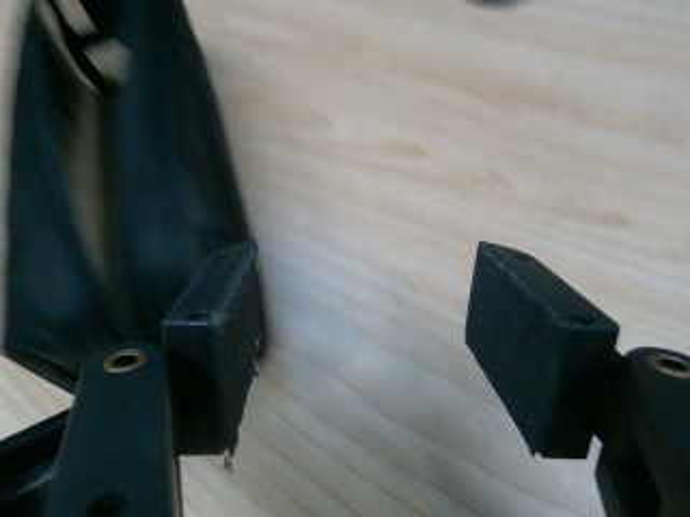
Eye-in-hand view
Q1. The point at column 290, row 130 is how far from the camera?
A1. I'd estimate 22.8 cm.

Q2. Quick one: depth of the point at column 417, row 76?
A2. Roughly 25.2 cm.

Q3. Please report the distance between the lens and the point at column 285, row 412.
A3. About 14.6 cm.

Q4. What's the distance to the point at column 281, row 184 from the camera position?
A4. 20.6 cm or so.

